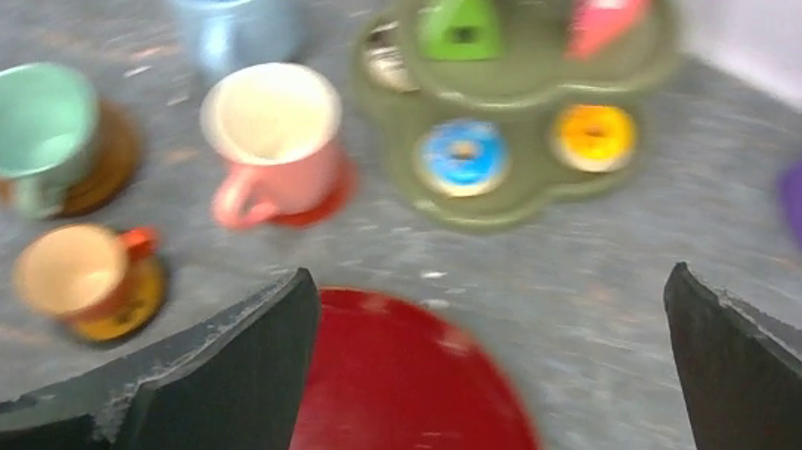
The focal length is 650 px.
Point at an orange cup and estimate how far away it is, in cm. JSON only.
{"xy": [71, 272], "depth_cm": 41.3}
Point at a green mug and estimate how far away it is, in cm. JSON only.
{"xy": [23, 120], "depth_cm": 48.2}
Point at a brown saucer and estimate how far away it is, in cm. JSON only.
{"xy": [93, 193], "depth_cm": 49.0}
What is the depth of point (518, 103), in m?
0.42
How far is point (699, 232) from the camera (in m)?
0.57
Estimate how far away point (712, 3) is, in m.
0.65
